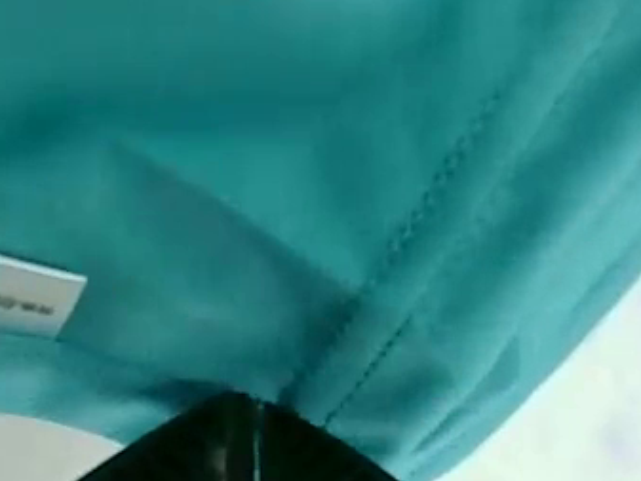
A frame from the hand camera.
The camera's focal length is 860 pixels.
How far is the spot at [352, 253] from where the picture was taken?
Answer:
That's 130 millimeters.
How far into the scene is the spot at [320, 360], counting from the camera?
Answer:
It's roughly 134 millimeters from the lens.
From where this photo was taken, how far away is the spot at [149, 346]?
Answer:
About 134 millimeters from the camera.
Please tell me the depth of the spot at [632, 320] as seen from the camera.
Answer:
140 millimeters or so.
